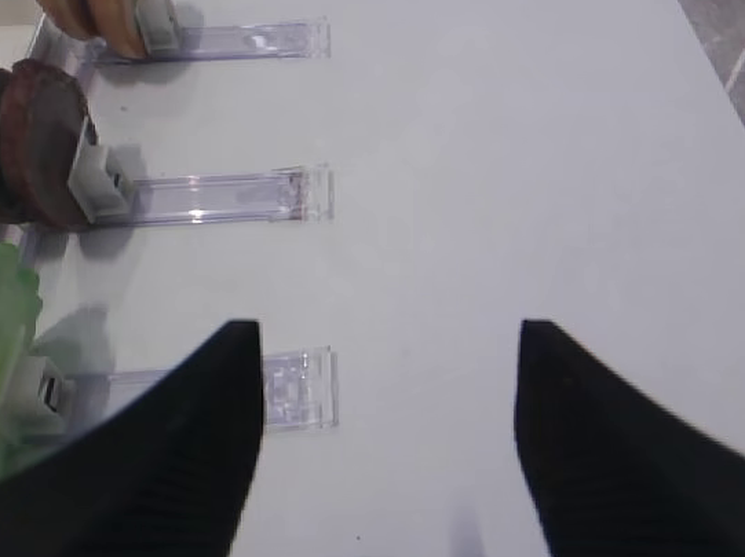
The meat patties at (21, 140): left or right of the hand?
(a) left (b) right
a
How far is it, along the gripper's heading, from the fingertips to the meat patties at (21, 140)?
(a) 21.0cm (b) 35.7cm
a
